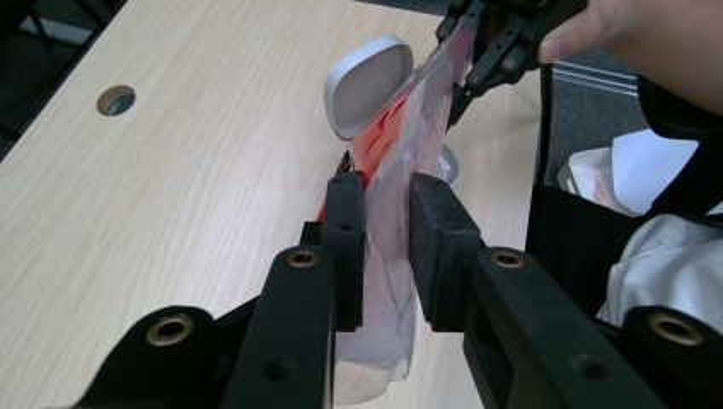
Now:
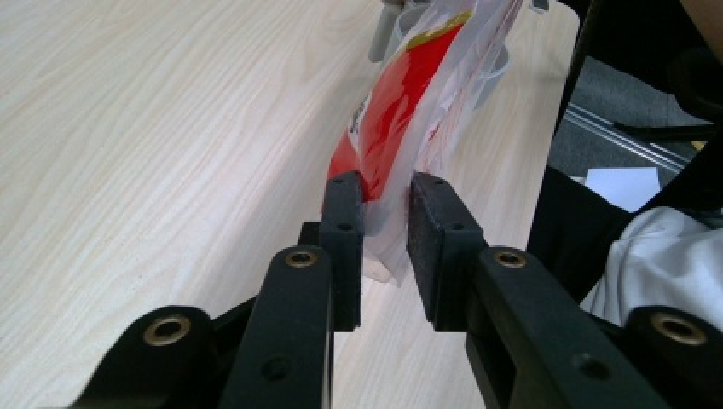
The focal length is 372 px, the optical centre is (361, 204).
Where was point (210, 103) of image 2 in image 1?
[230, 229]
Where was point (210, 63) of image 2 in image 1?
[223, 192]
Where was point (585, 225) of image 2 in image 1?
[587, 248]
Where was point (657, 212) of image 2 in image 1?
[657, 222]
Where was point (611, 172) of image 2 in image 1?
[638, 136]
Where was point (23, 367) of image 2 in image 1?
out of view
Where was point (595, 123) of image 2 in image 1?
[617, 81]
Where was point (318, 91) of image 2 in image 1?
[314, 194]
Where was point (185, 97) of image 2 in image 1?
[209, 230]
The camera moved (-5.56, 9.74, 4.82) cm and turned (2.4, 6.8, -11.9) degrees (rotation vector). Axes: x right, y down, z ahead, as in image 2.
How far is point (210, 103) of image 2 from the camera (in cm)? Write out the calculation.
In image 1: (230, 229)
Lens distortion: small
Without the rotation = (230, 229) rotated by (-2.4, -6.8, 11.9) degrees = (174, 212)
Disparity in y = 212 - 103 = 109 px
Pixels from centre = 212 - 204 = 8 px
Depth = (focal length * move down - pixels from centre * move ahead) / disparity = (372 * 9.74 - 8 * 4.82) / 109 = (3623.28 - 38.56) / 109 = 3584.72 / 109 = 32.9 cm
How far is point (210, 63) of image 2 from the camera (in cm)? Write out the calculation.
In image 1: (223, 192)
Lens distortion: small
Without the rotation = (223, 192) rotated by (-2.4, -6.8, 11.9) degrees = (175, 173)
Disparity in y = 173 - 63 = 110 px
Pixels from centre = 173 - 204 = -31 px
Depth = (focal length * move down - pixels from centre * move ahead) / disparity = (372 * 9.74 - (-31) * 4.82) / 110 = (3623.28 - (-149.42)) / 110 = 3772.7 / 110 = 34.3 cm
